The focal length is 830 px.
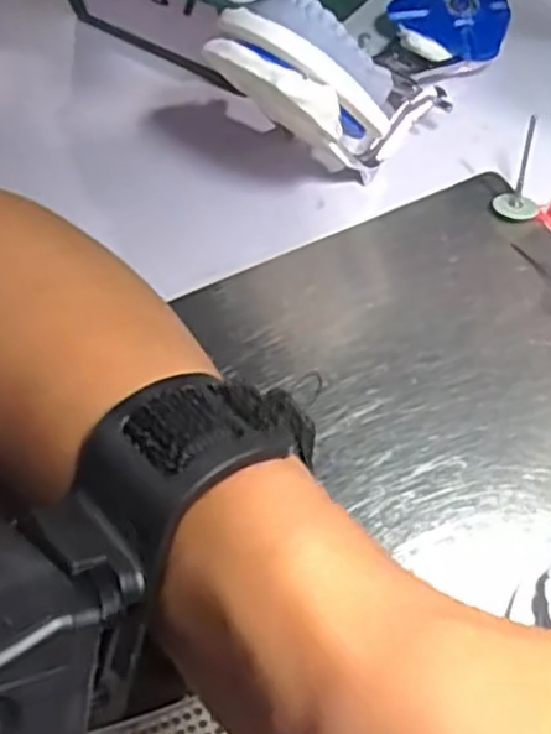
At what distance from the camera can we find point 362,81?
12.21 inches

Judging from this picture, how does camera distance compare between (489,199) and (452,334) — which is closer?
(452,334)

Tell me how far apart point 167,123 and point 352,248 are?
12.4 cm

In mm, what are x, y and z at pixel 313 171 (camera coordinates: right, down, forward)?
(18, -92, 384)

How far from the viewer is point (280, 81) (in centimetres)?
28.9

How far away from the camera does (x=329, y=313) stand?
341 mm

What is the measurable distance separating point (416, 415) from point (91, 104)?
0.781ft

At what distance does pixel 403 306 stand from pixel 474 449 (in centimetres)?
7.0

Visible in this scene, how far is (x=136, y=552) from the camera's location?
0.601 feet

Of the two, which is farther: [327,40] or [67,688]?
[327,40]

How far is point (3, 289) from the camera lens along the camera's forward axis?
9.41 inches

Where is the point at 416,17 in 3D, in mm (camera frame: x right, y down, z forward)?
(72, -179, 403)

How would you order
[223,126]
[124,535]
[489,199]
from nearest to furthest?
[124,535], [489,199], [223,126]

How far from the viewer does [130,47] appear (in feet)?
1.47

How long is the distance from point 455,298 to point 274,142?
0.414 ft

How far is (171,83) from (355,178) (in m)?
0.12

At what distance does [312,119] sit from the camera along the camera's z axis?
29.9 centimetres

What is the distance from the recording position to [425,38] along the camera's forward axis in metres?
0.40

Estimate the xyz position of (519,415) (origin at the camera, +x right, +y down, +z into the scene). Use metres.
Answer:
(0.092, 0.018, 0.308)

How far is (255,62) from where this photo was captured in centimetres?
29.5

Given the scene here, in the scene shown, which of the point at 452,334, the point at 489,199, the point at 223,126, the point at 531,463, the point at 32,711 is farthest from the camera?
the point at 223,126

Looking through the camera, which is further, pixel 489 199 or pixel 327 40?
pixel 489 199

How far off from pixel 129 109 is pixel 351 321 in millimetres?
169
